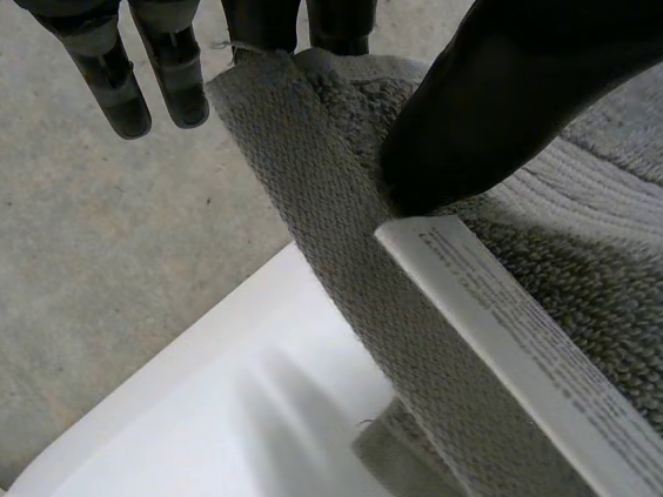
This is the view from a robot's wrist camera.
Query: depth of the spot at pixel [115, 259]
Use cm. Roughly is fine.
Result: 50 centimetres
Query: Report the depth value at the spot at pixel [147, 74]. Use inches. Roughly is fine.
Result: 20 inches
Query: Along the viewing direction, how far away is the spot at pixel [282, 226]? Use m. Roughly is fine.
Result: 0.57 metres
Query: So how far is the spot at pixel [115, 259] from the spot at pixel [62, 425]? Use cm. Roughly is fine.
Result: 19 centimetres
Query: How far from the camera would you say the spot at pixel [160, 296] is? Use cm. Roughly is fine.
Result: 53 centimetres
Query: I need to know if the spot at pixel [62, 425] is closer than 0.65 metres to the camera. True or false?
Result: true
